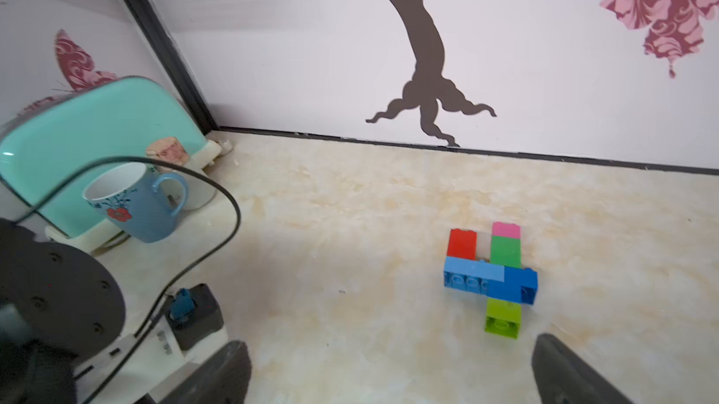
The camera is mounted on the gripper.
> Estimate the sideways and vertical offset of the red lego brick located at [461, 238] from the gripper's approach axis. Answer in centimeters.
right: 8.3 centimetres and down: 12.2 centimetres
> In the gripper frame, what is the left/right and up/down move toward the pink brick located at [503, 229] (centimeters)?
right: 13.3 centimetres and down: 11.4 centimetres
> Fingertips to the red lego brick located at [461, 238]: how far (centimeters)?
27.5 centimetres
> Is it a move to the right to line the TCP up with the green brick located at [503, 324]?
yep
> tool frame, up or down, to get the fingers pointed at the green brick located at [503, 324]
down
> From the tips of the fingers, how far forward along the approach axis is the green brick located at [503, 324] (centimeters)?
14.5 centimetres
